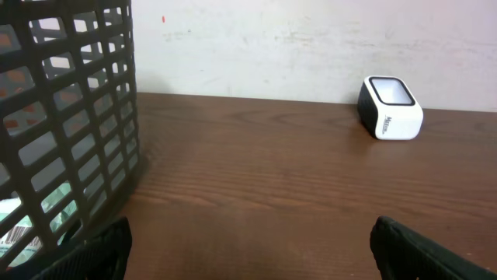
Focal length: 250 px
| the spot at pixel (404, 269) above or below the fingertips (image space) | below |
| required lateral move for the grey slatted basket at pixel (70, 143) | left |
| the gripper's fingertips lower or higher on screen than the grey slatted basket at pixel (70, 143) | lower |
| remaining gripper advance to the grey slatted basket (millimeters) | 103 |
